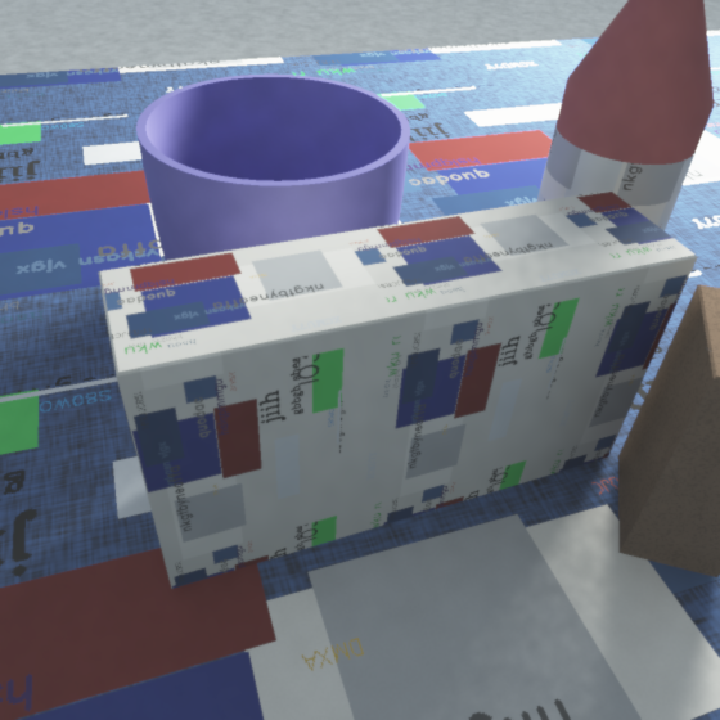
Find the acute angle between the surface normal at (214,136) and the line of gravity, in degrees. 88 deg.
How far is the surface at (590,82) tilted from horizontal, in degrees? 64 deg.
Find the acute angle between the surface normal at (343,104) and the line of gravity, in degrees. 90 deg.
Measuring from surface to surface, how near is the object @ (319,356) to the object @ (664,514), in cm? 0.5 centimetres.
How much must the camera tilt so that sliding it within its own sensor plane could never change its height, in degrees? 48 deg.
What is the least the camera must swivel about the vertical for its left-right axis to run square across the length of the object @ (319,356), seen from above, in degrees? 66 deg.
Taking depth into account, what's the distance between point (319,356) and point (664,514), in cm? 15.5 centimetres.
